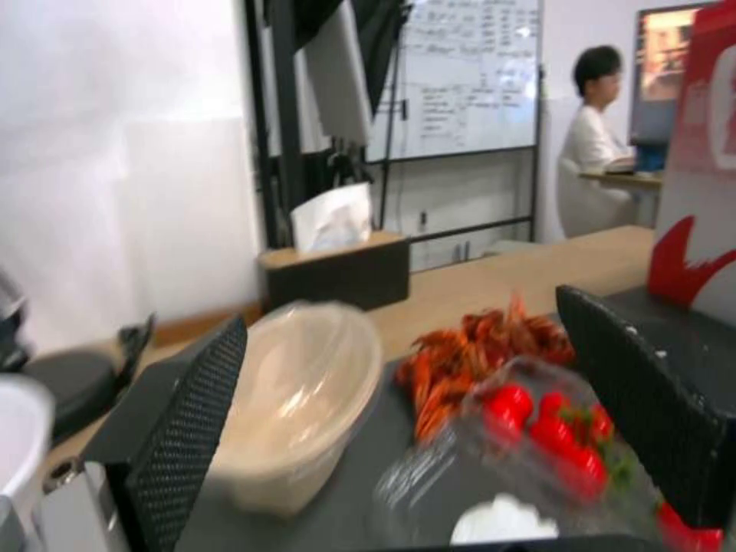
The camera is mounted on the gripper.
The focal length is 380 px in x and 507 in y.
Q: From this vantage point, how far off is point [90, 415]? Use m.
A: 0.386m
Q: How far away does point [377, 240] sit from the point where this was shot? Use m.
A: 0.593m
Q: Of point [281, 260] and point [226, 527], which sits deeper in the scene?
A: point [281, 260]
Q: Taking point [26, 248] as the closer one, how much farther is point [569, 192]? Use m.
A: 1.633m
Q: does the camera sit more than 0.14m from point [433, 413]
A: yep
